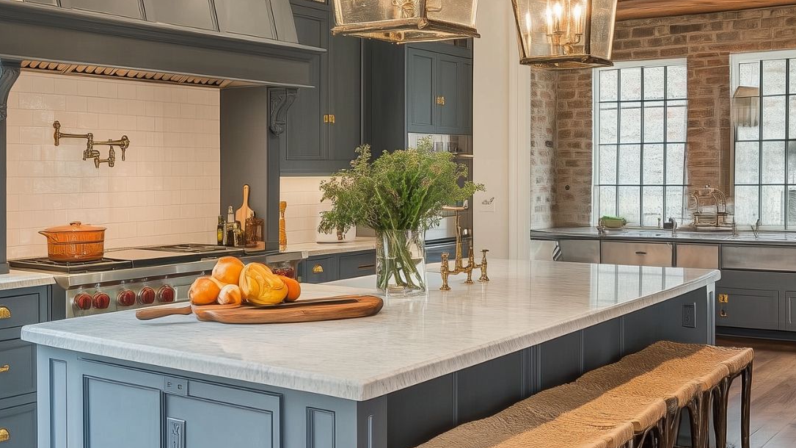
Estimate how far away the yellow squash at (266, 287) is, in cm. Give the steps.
Edge pixels: (238, 285), (287, 285)
Real size ≈ 15.4 cm
Size in the image = 287 − 238 = 49 px
Focal length ≈ 960 px
Depth = focal length × real size / size in the image = 960 × 15.4 / 49 = 301.7 cm
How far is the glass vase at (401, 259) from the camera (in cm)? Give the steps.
Edge pixels: (401, 231), (402, 295)
Real size ≈ 22.4 cm
Size in the image = √((402 − 401)² + (295 − 231)²) = 64 px
Depth = focal length × real size / size in the image = 960 × 22.4 / 64 = 336.0 cm
